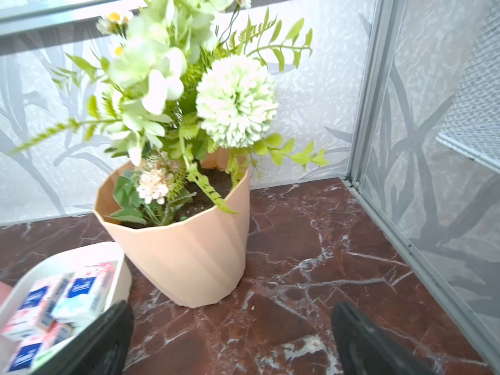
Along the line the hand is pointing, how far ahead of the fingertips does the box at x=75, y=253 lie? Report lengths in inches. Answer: Close to 8.5 in.
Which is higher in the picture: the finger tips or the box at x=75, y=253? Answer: In the picture, the box at x=75, y=253 appears higher than the finger tips.
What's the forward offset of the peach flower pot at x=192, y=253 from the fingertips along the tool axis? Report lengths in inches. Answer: The peach flower pot at x=192, y=253 is 4.4 in ahead.
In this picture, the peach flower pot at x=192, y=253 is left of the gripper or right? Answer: The peach flower pot at x=192, y=253? left.
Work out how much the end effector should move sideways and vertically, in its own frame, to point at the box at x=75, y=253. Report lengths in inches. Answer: In gripper coordinates, pointing the fingers straight at the box at x=75, y=253 calls for a shift of 10.8 in left and 6.8 in down.
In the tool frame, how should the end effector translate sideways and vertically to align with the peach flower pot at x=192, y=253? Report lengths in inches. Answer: The gripper should go 1.7 in left and 2.9 in down.
